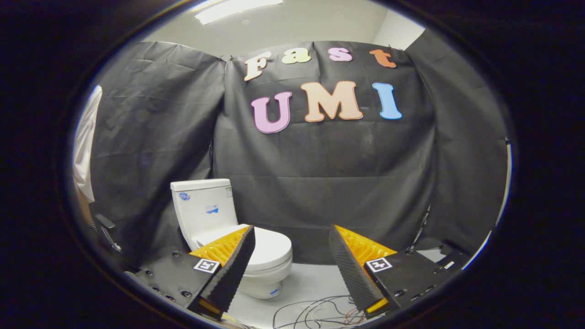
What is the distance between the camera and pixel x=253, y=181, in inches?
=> 37.0 inches.
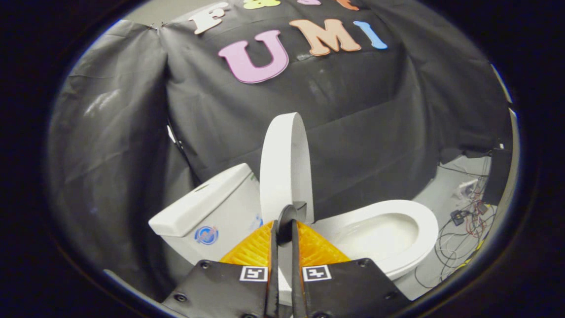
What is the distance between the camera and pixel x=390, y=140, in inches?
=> 28.5 inches.
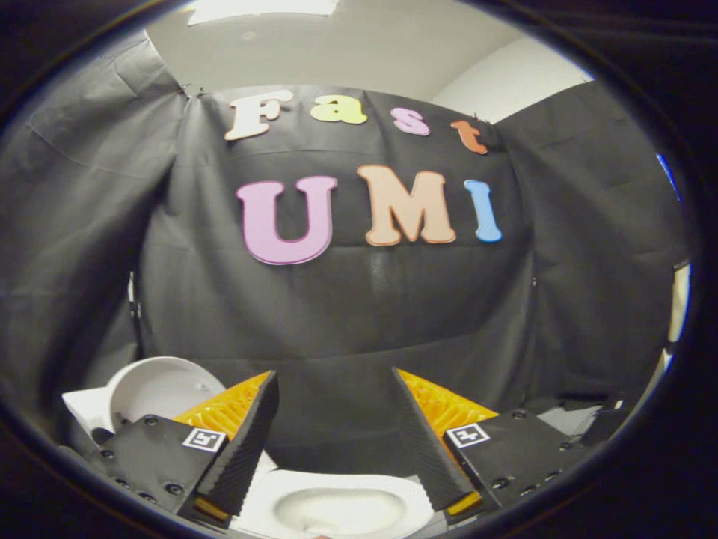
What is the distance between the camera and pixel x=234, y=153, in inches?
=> 26.1 inches.
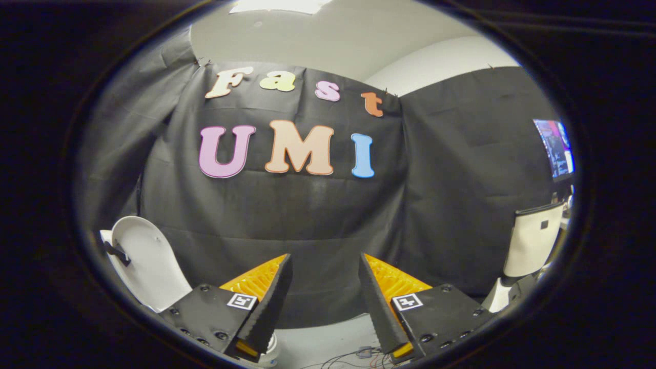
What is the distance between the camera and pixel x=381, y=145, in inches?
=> 40.5 inches.
